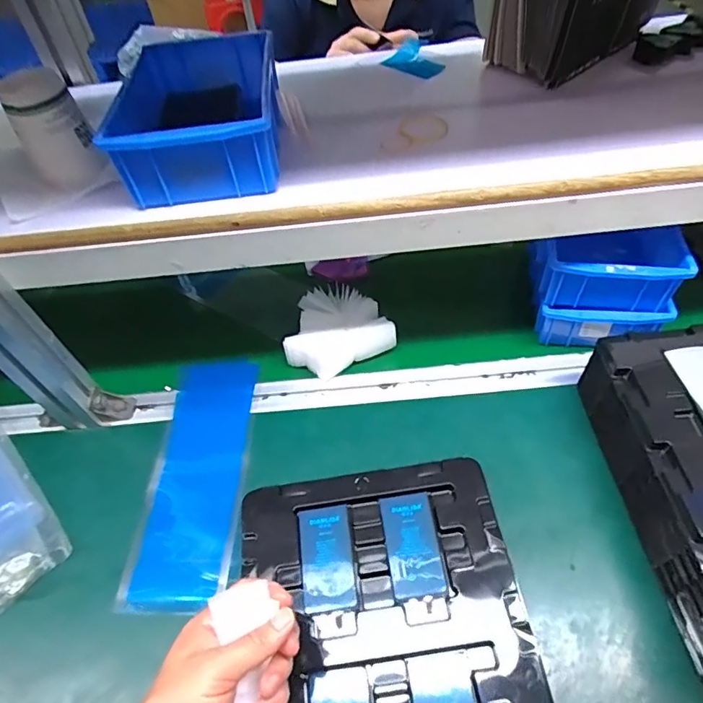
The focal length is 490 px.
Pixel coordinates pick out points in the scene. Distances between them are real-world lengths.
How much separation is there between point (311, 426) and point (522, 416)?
0.216 m

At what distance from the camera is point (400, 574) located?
40.3 cm

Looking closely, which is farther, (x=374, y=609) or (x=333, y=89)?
(x=333, y=89)

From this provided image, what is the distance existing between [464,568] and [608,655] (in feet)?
0.404

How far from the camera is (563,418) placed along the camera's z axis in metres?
0.488

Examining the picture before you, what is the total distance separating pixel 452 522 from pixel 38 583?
375mm

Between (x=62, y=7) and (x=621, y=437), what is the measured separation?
0.743 m

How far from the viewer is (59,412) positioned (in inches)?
21.41

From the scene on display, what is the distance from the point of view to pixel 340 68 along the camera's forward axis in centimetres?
53.3

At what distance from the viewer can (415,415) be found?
0.514m

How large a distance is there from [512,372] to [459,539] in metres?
0.219

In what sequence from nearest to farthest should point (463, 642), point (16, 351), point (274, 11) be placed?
1. point (463, 642)
2. point (16, 351)
3. point (274, 11)

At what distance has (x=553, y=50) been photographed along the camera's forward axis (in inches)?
17.51

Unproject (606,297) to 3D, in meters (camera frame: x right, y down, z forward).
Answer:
(0.261, -0.056, 0.504)

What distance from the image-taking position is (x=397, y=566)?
40.7cm

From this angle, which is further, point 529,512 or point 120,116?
point 529,512

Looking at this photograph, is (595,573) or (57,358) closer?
(595,573)

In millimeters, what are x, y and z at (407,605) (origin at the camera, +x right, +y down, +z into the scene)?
(44, 202, 392)

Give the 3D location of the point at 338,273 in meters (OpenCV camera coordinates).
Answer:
(-0.017, -0.107, 0.678)

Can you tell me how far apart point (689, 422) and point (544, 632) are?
209 millimetres

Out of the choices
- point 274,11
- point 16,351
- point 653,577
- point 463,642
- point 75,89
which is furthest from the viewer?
point 274,11

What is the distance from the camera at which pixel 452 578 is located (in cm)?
40.1

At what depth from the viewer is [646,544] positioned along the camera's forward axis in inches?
16.63
